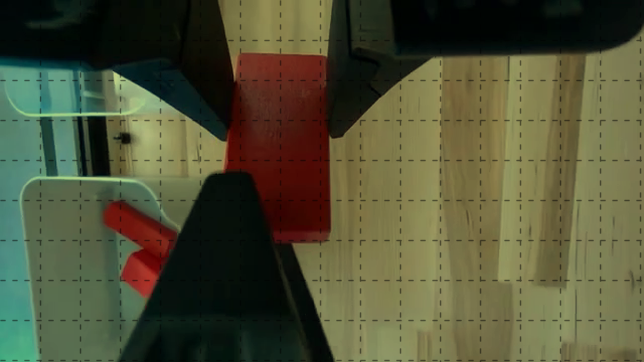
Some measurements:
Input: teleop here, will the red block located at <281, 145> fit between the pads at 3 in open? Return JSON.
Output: {"answer": true}
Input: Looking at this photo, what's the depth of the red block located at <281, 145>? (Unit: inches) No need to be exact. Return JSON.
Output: {"answer_in": 4}
